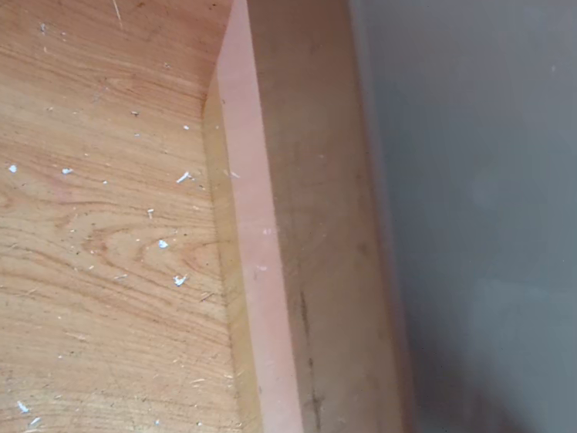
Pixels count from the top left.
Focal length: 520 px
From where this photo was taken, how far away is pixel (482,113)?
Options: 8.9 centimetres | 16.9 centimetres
8.9 centimetres
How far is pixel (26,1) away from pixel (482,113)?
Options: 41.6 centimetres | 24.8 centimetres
24.8 centimetres
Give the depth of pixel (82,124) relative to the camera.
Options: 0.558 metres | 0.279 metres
0.279 metres
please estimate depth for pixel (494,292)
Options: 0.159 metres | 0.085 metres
0.085 metres
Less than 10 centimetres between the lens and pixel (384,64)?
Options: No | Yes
Yes
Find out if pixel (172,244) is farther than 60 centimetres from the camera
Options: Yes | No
No
